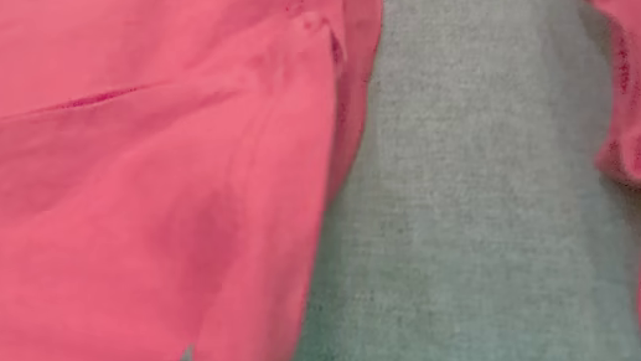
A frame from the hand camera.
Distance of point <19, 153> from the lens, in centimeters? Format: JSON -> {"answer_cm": 15.1}
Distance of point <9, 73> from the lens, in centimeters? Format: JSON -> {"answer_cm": 18.3}
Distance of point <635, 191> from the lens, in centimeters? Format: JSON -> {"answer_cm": 14.9}
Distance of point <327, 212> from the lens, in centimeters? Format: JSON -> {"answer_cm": 14.7}
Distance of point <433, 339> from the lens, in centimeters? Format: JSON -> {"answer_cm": 12.4}
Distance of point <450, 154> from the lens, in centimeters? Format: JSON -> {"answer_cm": 16.0}
